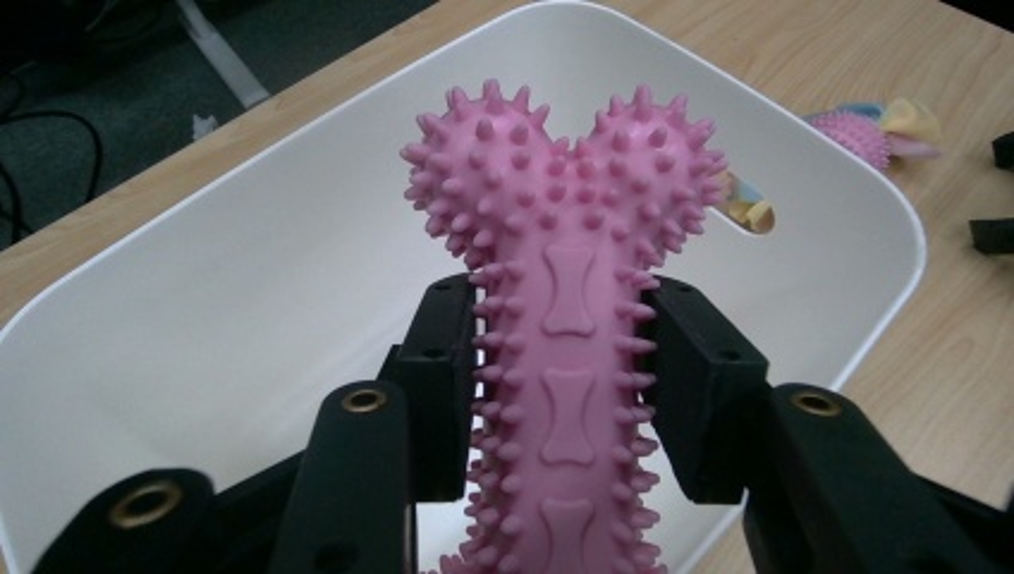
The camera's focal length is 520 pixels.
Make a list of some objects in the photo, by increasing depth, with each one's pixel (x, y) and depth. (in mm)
white plastic bin: [209, 338], 215 mm
pink spiky toy: [850, 130], 299 mm

